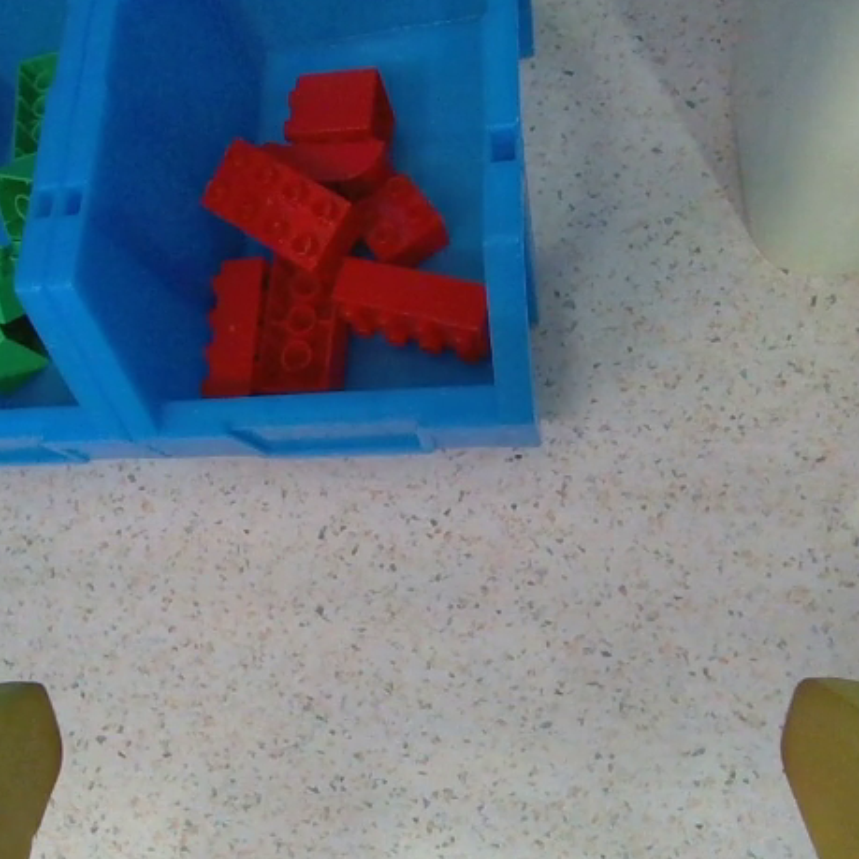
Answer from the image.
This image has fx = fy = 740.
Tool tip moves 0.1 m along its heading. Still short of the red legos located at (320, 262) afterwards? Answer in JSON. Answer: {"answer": true}
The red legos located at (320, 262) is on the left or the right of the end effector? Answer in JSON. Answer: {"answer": "left"}
